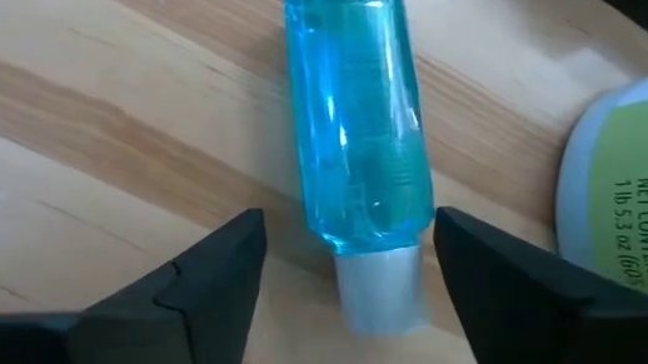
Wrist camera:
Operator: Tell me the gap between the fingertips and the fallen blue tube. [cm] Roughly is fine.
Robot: 3
